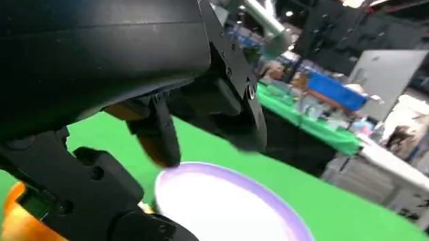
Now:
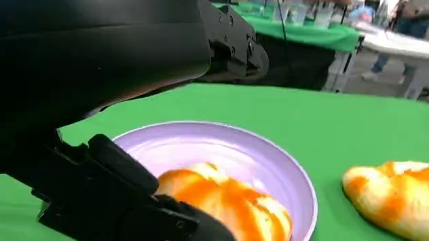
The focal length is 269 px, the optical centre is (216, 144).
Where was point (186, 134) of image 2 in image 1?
[223, 178]
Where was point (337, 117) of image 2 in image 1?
[333, 205]
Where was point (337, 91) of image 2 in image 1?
[331, 183]
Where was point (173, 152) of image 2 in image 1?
[212, 188]
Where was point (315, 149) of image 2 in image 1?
[313, 224]
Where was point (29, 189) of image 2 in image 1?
hidden
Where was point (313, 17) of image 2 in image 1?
[326, 118]
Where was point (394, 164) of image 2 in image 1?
out of view
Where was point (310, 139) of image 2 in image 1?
[310, 215]
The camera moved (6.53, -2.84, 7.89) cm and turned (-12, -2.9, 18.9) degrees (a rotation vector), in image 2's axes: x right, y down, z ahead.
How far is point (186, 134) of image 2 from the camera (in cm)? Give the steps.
Match in image 1: (223, 178)
Lens distortion: small
Without the rotation = (223, 178) rotated by (12, 2.9, -18.9) degrees = (238, 116)
Parallax in x = 238 − 186 = 52 px
Pixels from centre = 238 − 216 = 22 px
Depth = (focal length × move right − pixels from centre × move ahead) ÷ parallax = (269 × 6.53 − 22 × 7.89) ÷ 52 = (1756.57 − 173.58) ÷ 52 = 1582.99 ÷ 52 = 30.4 cm
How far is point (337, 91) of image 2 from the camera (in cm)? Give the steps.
Match in image 1: (331, 183)
Lens distortion: small
Without the rotation = (331, 183) rotated by (12, 2.9, -18.9) degrees = (345, 85)
Parallax in x = 345 − 337 = 8 px, too small to triangulate
Depth ≈ 99.6 cm
